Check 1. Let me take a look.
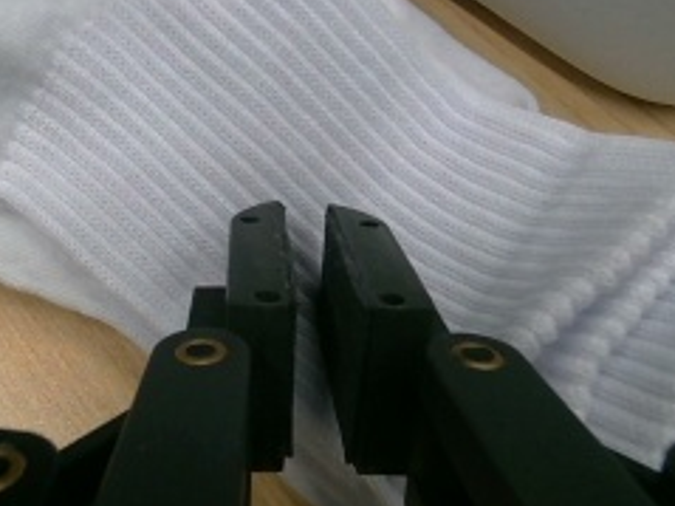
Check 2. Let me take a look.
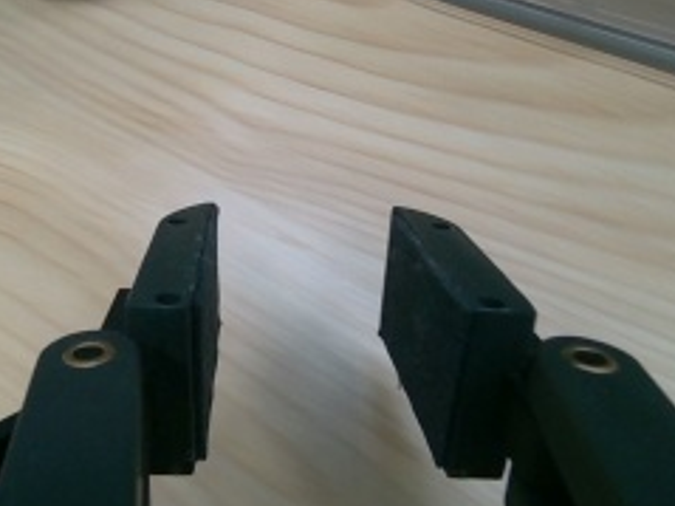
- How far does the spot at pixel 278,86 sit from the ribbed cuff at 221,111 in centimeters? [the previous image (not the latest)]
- 1.2 centimeters
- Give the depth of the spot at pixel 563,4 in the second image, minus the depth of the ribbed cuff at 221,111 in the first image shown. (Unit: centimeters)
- 6.0 centimeters
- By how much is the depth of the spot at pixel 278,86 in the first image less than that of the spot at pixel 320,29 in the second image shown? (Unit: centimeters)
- 5.6 centimeters
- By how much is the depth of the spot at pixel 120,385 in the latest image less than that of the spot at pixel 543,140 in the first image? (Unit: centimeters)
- 6.9 centimeters
